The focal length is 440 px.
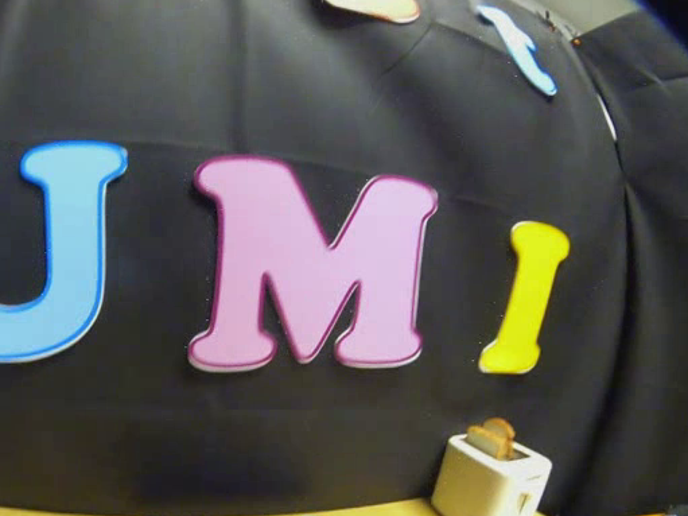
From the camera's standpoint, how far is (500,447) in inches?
24.24

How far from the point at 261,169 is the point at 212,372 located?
29.1 cm

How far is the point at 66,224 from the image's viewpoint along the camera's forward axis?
1.364 feet

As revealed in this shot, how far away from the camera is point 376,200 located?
595mm

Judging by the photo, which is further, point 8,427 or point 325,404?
point 325,404

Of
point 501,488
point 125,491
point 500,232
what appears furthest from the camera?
point 500,232

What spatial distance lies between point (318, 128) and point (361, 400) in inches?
16.61

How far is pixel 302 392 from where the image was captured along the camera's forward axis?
555mm

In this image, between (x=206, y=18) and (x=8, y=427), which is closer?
(x=8, y=427)

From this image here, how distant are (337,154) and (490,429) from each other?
53.9 cm

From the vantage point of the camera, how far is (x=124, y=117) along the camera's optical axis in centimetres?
45.3

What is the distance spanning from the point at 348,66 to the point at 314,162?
0.192 meters

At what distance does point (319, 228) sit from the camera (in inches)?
21.83

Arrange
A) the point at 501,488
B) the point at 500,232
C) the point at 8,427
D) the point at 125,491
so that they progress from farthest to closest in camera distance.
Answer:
the point at 500,232, the point at 501,488, the point at 125,491, the point at 8,427

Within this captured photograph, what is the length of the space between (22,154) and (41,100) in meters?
0.086

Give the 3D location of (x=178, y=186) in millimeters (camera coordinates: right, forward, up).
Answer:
(-185, 479, 99)

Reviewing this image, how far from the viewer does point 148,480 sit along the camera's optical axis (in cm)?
47.5

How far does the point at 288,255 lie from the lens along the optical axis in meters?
0.534

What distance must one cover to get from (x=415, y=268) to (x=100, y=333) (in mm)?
433

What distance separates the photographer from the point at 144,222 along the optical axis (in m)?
0.461

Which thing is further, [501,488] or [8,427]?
[501,488]

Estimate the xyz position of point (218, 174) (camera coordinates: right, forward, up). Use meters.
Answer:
(-0.140, 0.497, 0.114)

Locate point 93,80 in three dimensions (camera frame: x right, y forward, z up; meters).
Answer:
(-0.270, 0.438, 0.268)
